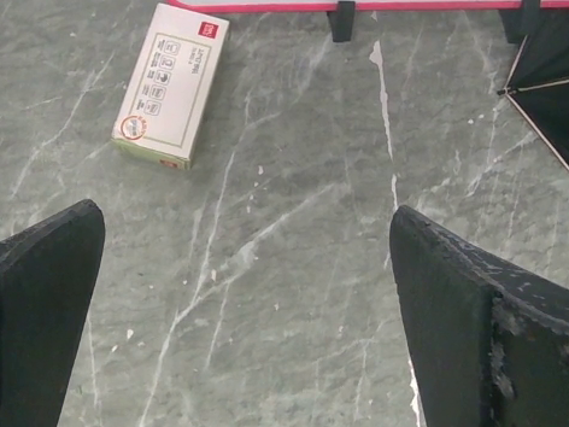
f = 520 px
From the image, estimate how long the small white-red box really is.
a. 0.112 m b. 0.056 m
a. 0.112 m

Find the true width of the small white-red box.
a. 0.055 m b. 0.108 m
a. 0.055 m

Calculate the distance from the table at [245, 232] to the small white-red box at [174, 86].
a. 0.115 m b. 0.028 m c. 0.057 m d. 0.231 m
a. 0.115 m

Could you estimate how far the small white-red box is from the camera?
a. 0.727 m b. 0.091 m c. 0.182 m d. 0.364 m
d. 0.364 m

